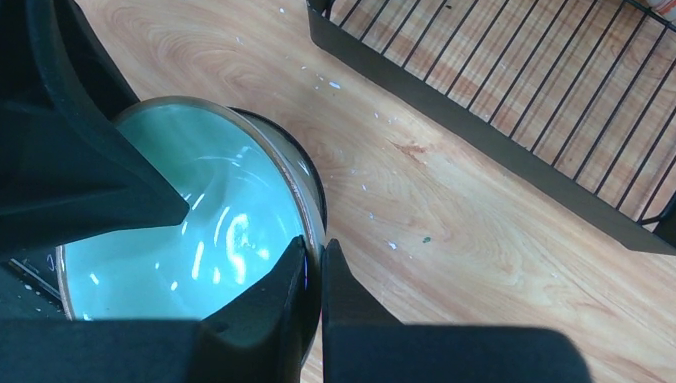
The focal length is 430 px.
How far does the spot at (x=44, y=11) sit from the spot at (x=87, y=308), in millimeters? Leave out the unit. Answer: 128
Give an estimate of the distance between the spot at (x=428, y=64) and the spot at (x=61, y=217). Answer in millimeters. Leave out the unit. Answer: 262
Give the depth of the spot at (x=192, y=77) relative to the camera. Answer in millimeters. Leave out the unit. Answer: 318
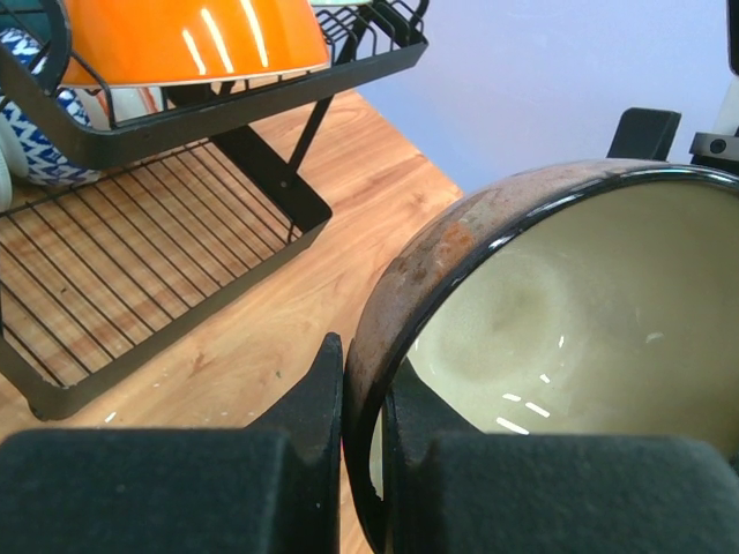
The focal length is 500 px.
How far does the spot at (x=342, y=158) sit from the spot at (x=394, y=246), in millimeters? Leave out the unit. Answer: 146
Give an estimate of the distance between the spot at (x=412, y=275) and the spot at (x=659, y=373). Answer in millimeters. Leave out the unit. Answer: 102
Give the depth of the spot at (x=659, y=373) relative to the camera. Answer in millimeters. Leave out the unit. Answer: 157
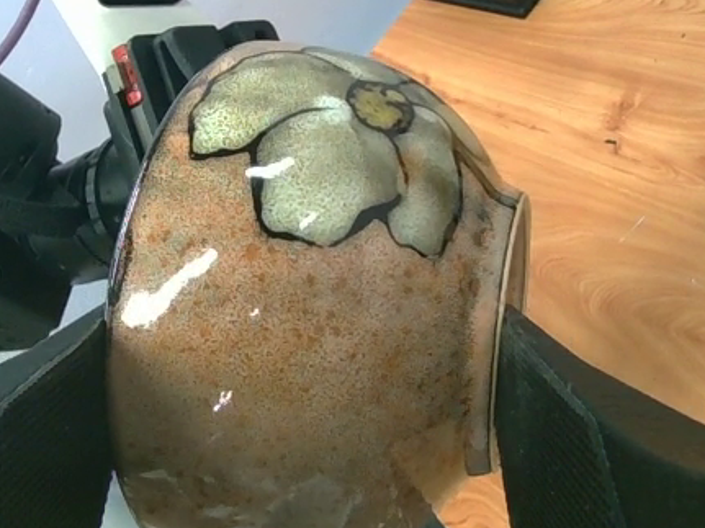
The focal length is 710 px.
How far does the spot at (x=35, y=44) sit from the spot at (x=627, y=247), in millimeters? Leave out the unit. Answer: 539
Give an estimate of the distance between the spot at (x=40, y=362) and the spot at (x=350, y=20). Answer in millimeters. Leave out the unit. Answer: 713
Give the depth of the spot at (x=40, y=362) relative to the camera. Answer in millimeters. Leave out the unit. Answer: 107
